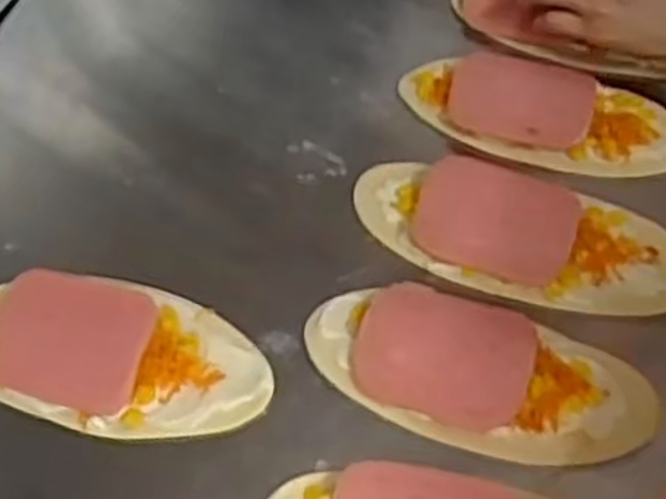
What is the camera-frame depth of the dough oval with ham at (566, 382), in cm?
50.3
